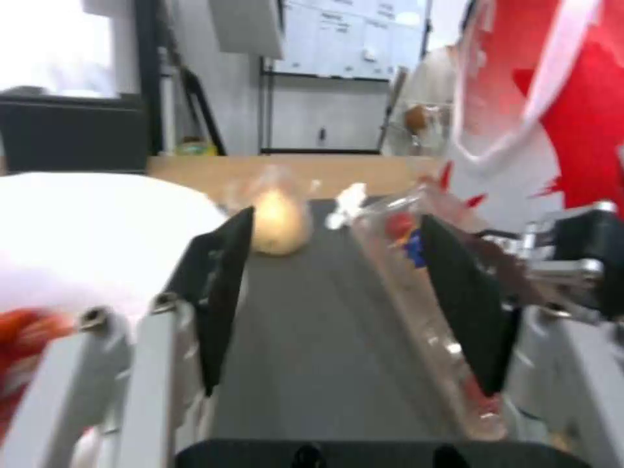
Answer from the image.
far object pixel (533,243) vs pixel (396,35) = pixel (396,35)
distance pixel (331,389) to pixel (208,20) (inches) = 108
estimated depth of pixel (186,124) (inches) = 103
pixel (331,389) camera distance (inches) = 9
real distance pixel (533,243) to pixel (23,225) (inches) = 14
